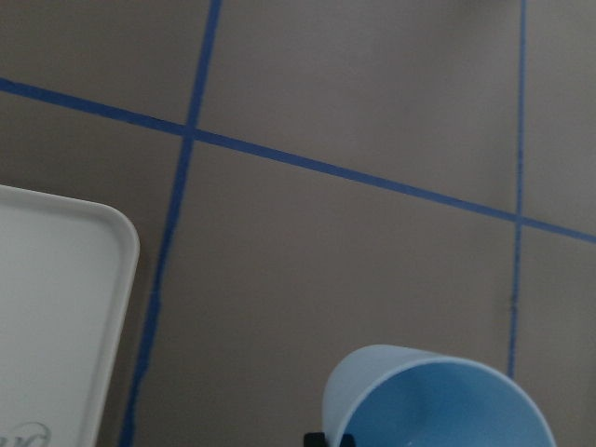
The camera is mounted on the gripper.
How far from the camera would you say the point at (261,169) is?
A. 394 mm
B. 209 mm

A.

How far away from the viewer does the point at (267,369) sit?
A. 374 mm
B. 561 mm

A.

Tell me the distance between the point at (264,135) and the point at (261,169).
A. 149 mm
B. 70 mm
C. 33 mm
D. 316 mm

C.

Tell me how far into the scene the point at (128,104) sits, measured from the camera.
A. 353 mm
B. 551 mm

A.

How far off is the point at (90,277) from whoever took this picture?
A. 654 mm
B. 80 mm
C. 325 mm
D. 161 mm

C.

please estimate depth for the point at (135,203)
A. 345 mm
B. 218 mm

A.

How distant is the point at (267,369) from the point at (128,104)?
A. 511 mm
B. 250 mm
C. 122 mm

B.

Calculate the distance from the point at (135,203) to the point at (222,270).
A. 88 mm
B. 46 mm

A.

